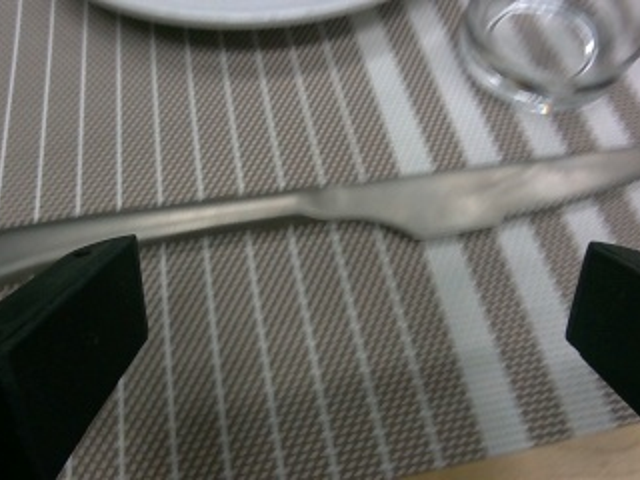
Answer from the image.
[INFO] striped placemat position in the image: column 293, row 361
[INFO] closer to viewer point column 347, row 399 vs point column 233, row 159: Point column 347, row 399.
